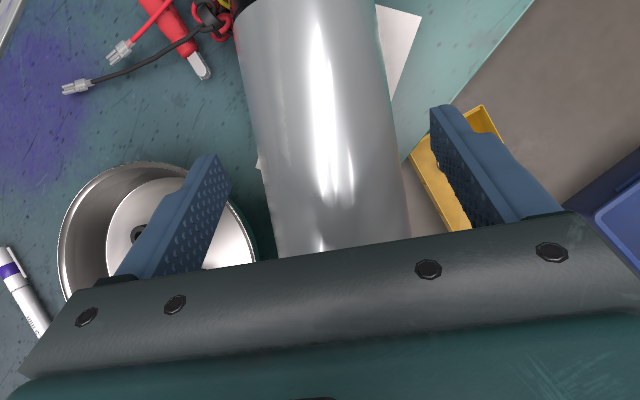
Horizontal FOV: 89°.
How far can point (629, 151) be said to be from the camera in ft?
2.832

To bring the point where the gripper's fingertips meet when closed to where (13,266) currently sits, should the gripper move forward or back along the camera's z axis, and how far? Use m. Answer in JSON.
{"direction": "forward", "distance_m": 0.131}

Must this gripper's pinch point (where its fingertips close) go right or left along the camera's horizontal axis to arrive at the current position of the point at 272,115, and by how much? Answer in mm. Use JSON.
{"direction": "left", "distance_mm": 24}

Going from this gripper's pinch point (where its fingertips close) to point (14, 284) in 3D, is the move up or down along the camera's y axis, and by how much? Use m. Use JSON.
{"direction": "down", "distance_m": 0.096}

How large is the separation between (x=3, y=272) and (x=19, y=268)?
10 millimetres

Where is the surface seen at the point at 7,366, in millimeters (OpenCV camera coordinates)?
(-295, 157, 306)

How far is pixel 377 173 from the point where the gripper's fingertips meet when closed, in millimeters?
28

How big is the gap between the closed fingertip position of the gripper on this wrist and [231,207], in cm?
8.0

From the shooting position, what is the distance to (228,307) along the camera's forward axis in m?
0.063

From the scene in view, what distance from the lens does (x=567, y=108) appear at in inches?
34.57

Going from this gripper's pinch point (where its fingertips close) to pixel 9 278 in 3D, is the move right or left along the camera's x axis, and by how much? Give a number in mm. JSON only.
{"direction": "left", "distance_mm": 267}

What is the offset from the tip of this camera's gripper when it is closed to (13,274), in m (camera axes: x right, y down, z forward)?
(-0.265, 0.087, 0.129)

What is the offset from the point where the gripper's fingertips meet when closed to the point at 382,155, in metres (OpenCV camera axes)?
(0.029, 0.002, 0.006)

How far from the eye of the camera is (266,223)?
0.796 feet

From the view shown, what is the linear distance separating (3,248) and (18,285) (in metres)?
0.035

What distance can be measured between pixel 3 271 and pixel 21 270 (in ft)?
0.037

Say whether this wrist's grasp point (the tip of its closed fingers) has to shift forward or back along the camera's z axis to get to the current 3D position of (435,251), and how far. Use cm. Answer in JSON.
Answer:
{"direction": "back", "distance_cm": 8.9}

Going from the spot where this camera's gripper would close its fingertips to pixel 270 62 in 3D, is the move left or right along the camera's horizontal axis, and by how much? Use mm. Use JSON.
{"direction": "left", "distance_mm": 24}

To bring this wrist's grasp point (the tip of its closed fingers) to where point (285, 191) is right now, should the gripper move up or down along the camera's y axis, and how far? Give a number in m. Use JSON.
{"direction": "down", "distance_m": 0.019}

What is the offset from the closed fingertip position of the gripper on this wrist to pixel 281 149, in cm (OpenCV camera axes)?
(-1.9, -0.1, 0.4)
